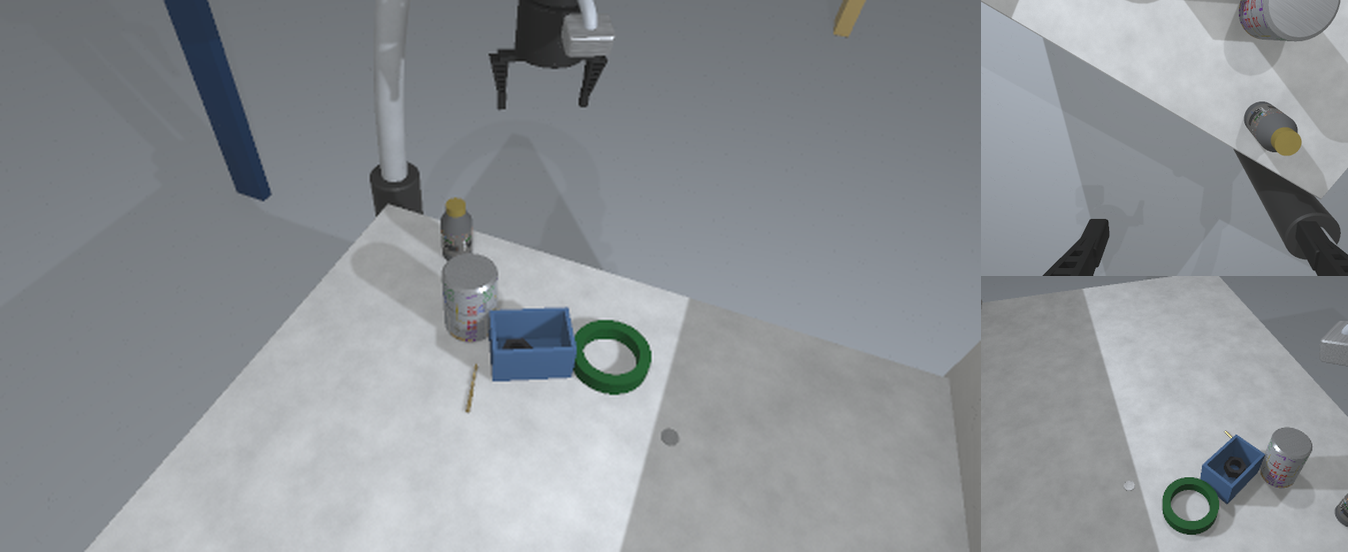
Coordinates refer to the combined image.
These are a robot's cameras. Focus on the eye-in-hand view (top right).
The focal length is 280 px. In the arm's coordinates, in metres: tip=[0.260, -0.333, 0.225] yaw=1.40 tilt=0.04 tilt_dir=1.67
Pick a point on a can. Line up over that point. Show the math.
Can: pixel (1292, 2)
Where the gripper would land: (1182, 104)
Error right in the image ≈ 0.098 m
Error up in the image ≈ 0.125 m
Image right, in the arm's axes = (cos(yaw), sin(yaw)) = (cos(1.40), sin(1.40)) = (0.170, 0.985)
Image up, in the arm's axes = (-sin(yaw), cos(yaw)) = (-0.985, 0.170)
Move = error right * image right + error up * image up = 0.098 * (0.170, 0.985) + 0.125 * (-0.985, 0.170) = (-0.106, 0.118) m
Goal = tip + move = (0.260, -0.333) + (-0.106, 0.118) = (0.154, -0.215) m
Length of the move = sqrt((-0.106)^2 + 0.118^2) = 0.159 m
Lined up before moving (within 0.02 m)? 0.159 >= 0.02, so no
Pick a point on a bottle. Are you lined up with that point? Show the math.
Bottle: pixel (1272, 128)
Where the gripper would land: (1182, 104)
Error right in the image ≈ 0.102 m
Error up in the image ≈ -0.009 m
Image right, in the arm's axes = (cos(yaw), sin(yaw)) = (cos(1.40), sin(1.40)) = (0.170, 0.985)
Image up, in the arm's axes = (-sin(yaw), cos(yaw)) = (-0.985, 0.170)
Move = error right * image right + error up * image up = 0.102 * (0.170, 0.985) + (-0.009) * (-0.985, 0.170) = (0.026, 0.099) m
Goal = tip + move = (0.260, -0.333) + (0.026, 0.099) = (0.286, -0.234) m
Length of the move = sqrt(0.026^2 + 0.099^2) = 0.102 m
Lined up (within 0.02 m)? 0.102 >= 0.02, so no
